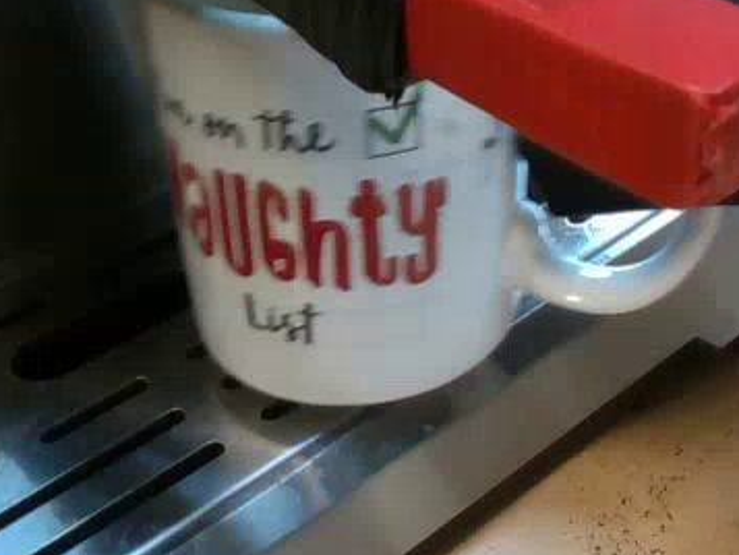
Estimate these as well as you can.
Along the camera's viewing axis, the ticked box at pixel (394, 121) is 23 centimetres out.
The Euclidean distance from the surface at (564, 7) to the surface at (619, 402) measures 24 centimetres.
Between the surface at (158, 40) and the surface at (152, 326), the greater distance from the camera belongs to the surface at (152, 326).
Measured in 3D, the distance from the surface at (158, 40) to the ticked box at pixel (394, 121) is 5 centimetres.
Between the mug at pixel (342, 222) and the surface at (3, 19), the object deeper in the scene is the surface at (3, 19).
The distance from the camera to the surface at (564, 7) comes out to 15 centimetres.
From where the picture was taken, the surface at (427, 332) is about 27 centimetres away.
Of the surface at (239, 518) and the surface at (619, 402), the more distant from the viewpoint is the surface at (619, 402).
